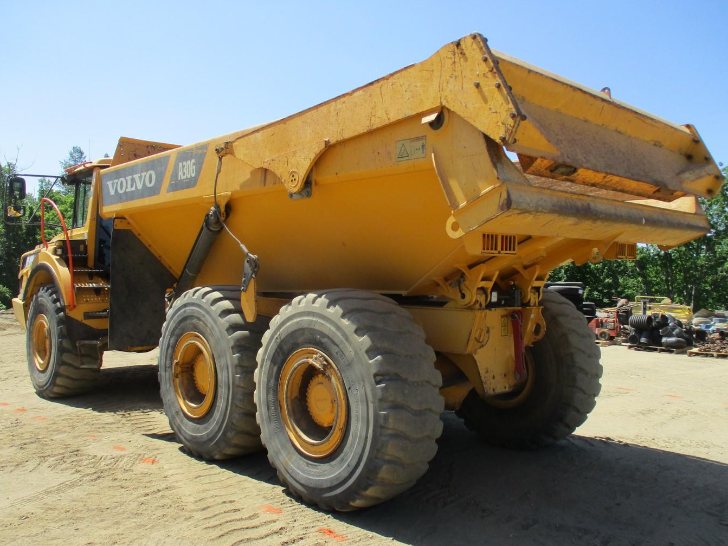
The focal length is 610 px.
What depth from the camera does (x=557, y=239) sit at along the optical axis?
12.8 ft

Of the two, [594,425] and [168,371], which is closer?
[168,371]

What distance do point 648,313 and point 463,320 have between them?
45.8 feet

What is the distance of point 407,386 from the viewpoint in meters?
3.33

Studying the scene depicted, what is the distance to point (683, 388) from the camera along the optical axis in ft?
28.6

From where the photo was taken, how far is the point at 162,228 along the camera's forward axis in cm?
607

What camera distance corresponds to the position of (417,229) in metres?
3.81

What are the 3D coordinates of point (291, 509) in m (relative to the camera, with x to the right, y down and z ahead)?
(-0.43, 1.43, 3.69)

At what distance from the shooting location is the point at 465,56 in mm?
3033

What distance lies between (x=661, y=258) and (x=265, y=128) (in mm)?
33262

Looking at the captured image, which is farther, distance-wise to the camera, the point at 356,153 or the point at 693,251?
the point at 693,251

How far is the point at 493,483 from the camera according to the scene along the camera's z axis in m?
4.22

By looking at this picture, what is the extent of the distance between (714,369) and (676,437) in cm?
643

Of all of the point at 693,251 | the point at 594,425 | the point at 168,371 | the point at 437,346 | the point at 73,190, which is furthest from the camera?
the point at 693,251

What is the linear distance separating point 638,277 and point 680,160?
110ft

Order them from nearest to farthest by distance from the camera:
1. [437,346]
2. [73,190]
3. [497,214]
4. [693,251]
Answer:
1. [497,214]
2. [437,346]
3. [73,190]
4. [693,251]

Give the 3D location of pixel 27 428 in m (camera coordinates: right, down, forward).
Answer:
(-3.11, 1.44, 5.67)

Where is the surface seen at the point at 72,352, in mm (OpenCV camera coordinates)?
(-3255, 891, 6855)

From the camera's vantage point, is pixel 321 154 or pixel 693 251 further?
pixel 693 251

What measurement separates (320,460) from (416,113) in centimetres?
210

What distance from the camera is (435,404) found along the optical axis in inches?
134

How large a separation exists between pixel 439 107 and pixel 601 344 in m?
13.7

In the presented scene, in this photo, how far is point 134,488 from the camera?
4.04 m
